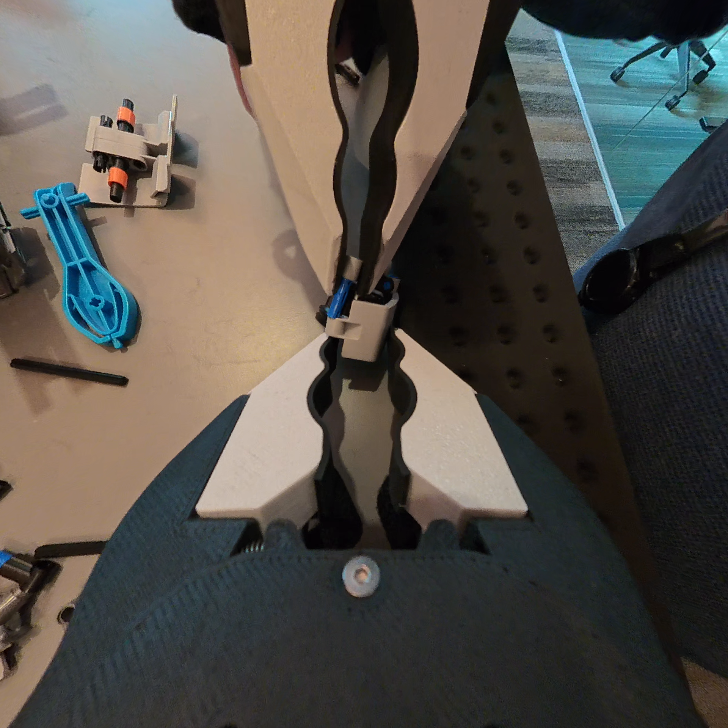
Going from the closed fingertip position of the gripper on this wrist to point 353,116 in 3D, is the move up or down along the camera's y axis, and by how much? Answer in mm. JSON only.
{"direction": "up", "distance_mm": 144}

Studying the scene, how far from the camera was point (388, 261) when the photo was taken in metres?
0.113

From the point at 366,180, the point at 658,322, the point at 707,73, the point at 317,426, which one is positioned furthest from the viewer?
the point at 707,73

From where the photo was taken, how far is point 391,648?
0.137ft

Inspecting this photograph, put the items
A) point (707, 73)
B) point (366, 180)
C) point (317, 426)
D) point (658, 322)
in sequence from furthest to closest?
point (707, 73) → point (366, 180) → point (658, 322) → point (317, 426)

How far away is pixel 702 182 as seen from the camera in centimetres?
13.7

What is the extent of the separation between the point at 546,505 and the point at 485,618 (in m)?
0.029

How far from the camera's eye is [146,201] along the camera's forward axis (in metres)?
0.164

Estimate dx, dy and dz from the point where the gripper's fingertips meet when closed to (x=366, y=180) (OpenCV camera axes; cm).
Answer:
(0.1, -9.6, 3.4)

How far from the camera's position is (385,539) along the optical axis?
5.37 inches

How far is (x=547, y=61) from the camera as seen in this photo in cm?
189.2

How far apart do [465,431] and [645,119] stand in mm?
2882

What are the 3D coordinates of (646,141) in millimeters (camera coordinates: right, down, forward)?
(1681, -1327, 1819)

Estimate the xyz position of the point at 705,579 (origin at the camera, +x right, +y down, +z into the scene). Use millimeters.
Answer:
(148, 93, 132)

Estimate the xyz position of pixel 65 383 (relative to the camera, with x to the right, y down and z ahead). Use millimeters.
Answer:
(-135, 9, 138)

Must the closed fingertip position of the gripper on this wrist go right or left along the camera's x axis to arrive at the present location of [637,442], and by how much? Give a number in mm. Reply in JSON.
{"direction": "right", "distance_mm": 125}

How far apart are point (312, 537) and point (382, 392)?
7.2 centimetres

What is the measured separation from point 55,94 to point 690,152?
9.507 feet

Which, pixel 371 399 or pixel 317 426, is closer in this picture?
pixel 317 426

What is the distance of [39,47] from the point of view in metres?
0.183

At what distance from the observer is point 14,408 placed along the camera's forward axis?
0.133 metres

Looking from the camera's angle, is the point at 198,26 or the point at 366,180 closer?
the point at 198,26

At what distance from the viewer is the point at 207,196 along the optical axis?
0.559 ft

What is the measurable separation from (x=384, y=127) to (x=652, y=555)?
0.635 ft

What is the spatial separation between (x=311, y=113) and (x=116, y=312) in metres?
0.125

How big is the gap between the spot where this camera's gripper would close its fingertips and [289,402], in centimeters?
7.0
